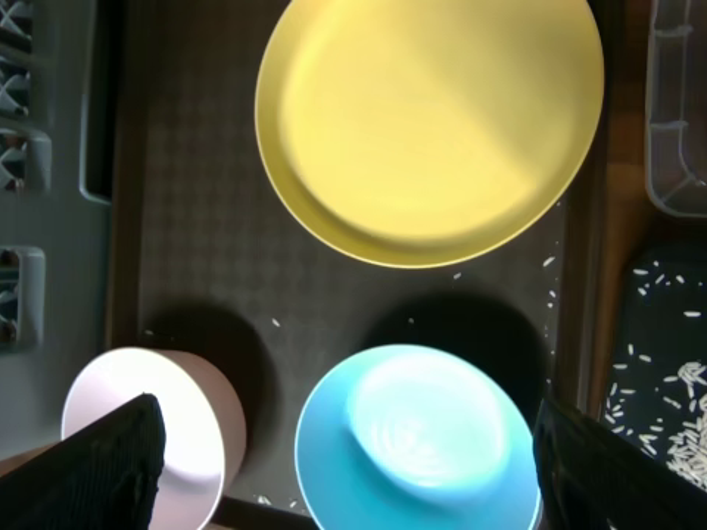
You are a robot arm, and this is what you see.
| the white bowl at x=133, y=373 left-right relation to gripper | Left |
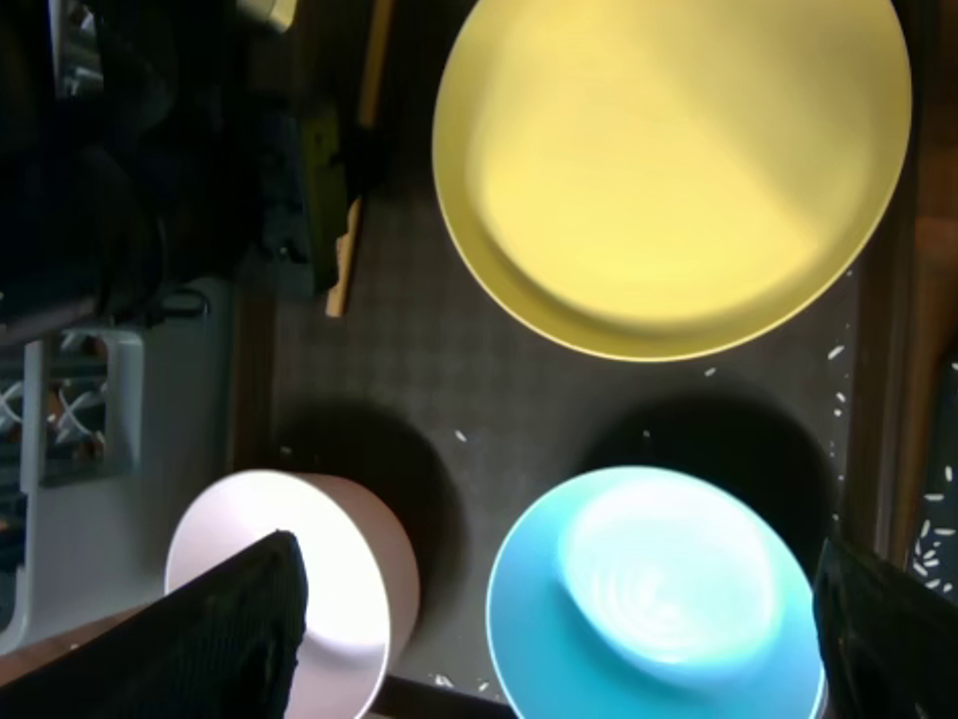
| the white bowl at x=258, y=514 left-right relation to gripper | Left |
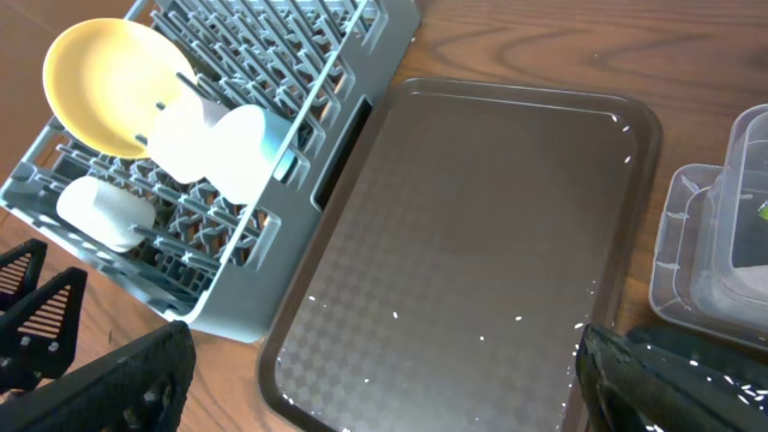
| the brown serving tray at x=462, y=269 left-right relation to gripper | Right |
